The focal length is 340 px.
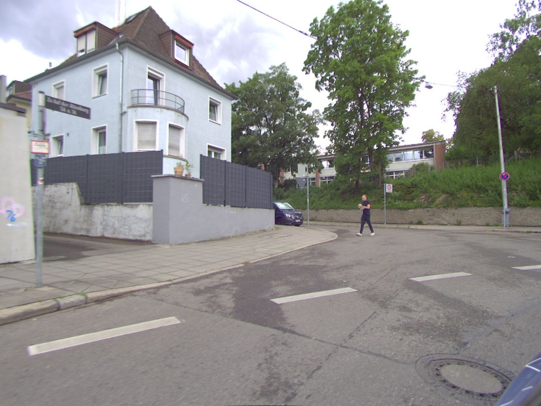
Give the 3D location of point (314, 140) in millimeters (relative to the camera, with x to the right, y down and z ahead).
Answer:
(5530, -7600, 42243)

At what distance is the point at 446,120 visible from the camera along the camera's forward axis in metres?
31.3

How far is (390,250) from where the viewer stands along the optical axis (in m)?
9.96

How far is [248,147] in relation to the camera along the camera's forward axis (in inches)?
1590

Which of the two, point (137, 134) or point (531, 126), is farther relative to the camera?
point (531, 126)

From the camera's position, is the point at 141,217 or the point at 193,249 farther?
the point at 141,217

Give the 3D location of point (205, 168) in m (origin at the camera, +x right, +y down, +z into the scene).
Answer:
(-2.53, -1.30, 12.96)

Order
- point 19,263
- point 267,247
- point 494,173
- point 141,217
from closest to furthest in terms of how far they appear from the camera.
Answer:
point 19,263, point 267,247, point 141,217, point 494,173

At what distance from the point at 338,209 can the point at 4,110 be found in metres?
26.6

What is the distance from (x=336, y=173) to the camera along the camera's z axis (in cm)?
3124

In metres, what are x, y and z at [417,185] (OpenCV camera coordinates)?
(11.68, -1.37, 26.80)

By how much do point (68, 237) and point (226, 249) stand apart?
19.6 ft

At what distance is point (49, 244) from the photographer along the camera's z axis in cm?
979

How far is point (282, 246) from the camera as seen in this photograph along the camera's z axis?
11.3 meters

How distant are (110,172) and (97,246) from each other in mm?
3477

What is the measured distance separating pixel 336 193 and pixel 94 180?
25222mm

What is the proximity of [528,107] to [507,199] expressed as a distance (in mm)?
9621

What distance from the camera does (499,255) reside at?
29.2 feet

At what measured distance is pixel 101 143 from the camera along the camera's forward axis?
56.6 ft

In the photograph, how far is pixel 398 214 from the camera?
26.6m

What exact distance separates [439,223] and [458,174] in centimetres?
375

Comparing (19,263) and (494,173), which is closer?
(19,263)

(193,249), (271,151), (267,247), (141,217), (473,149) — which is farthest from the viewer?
(271,151)
